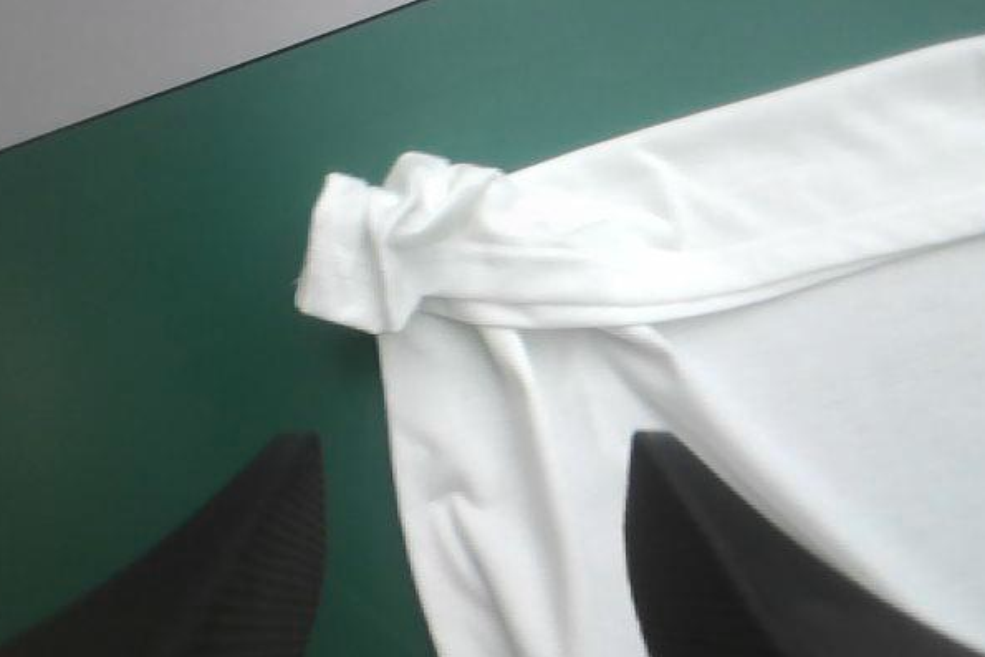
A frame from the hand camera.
(1) What's the horizontal offset of the white fabric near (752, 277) from the tool tip in this view (cm)? Count right as positive.
Solution: 11.8
(2) Teleop check — nudging the hand 10 cm forward, would it still be short of the white fabric?
Solution: Yes
